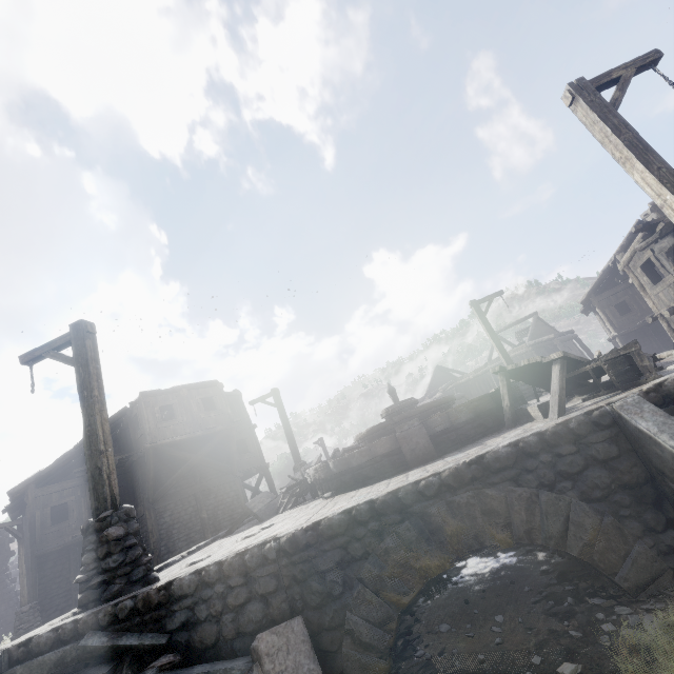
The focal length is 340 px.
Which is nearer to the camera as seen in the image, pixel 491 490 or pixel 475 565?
pixel 491 490

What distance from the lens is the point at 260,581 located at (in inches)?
150

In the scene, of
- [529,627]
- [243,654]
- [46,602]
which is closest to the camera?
[529,627]

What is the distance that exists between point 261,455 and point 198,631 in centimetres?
2027

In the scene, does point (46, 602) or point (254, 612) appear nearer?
point (254, 612)

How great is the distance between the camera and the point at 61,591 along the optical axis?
17969 millimetres

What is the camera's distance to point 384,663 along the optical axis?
11.1ft

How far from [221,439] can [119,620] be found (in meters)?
17.1

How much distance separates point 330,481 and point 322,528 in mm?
3973

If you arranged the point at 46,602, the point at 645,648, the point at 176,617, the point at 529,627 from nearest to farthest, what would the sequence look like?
the point at 645,648
the point at 529,627
the point at 176,617
the point at 46,602

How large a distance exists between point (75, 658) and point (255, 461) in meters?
19.6

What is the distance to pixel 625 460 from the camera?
344 cm

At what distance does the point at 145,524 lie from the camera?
1795 cm

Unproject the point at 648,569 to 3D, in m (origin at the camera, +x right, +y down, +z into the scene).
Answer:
(2.93, 2.18, 3.17)

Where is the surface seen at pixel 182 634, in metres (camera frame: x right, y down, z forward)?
(-1.76, 3.39, 3.84)

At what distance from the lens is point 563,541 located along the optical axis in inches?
132

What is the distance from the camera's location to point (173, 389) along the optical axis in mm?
19781

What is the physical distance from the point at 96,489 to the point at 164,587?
2.39 meters

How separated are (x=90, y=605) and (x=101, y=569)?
434 millimetres

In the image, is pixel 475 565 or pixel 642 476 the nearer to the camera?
pixel 642 476

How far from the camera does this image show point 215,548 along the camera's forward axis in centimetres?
691

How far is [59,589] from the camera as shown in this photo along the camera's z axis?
18.0 meters

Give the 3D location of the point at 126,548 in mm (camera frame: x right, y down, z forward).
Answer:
(-3224, 3241, 5172)
